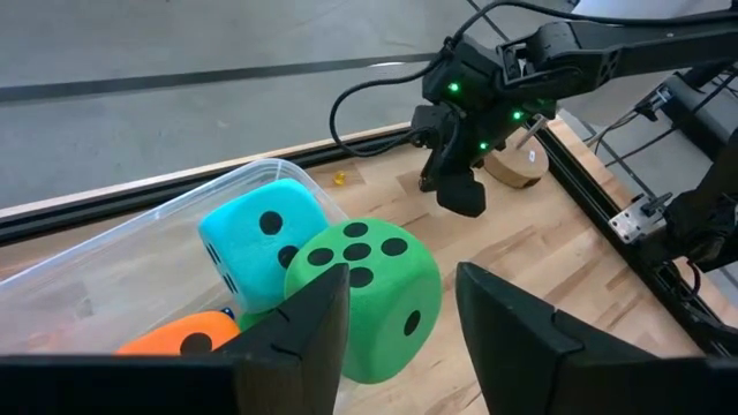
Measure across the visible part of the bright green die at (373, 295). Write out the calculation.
True size ≈ 10.0 cm
Edge pixels: (326, 230), (415, 353)
Size in the image = sqrt((415 - 326)^2 + (353 - 230)^2) = 152 px
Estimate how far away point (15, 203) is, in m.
1.143
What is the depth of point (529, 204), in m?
0.661
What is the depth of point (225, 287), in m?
0.400
